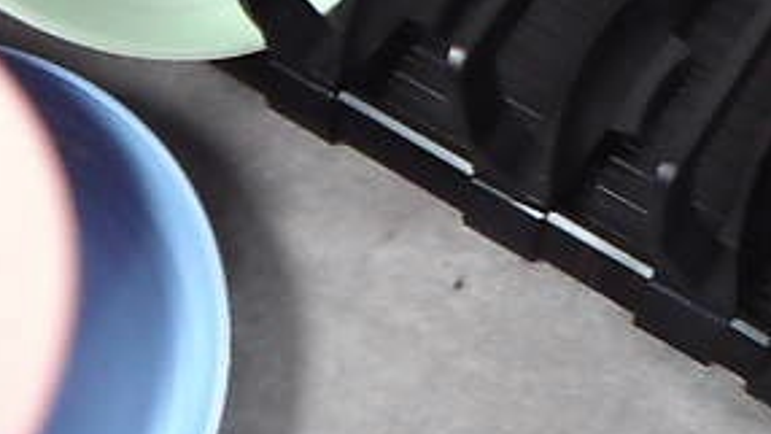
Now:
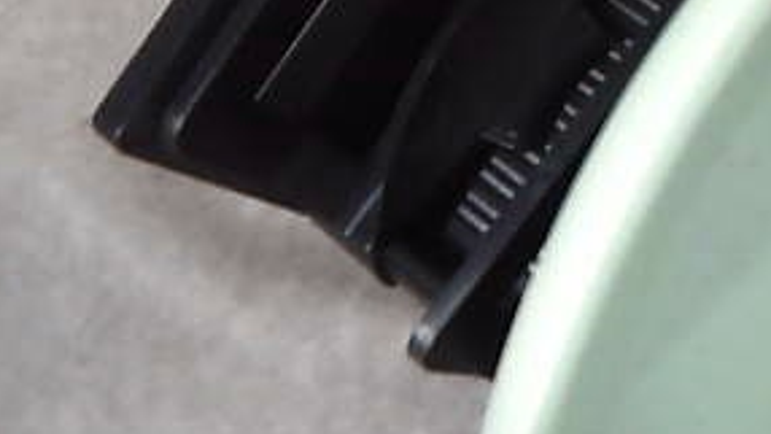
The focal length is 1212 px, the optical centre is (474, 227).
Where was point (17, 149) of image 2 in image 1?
out of view
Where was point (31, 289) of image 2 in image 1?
out of view
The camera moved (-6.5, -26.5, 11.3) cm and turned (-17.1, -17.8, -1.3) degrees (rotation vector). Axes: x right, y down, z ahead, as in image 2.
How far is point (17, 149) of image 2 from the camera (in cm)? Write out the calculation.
Match in image 1: out of view, so can't triangulate
Estimated depth ≈ 32.4 cm
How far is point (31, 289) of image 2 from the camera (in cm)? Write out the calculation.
Match in image 1: out of view, so can't triangulate
Estimated depth ≈ 31.8 cm
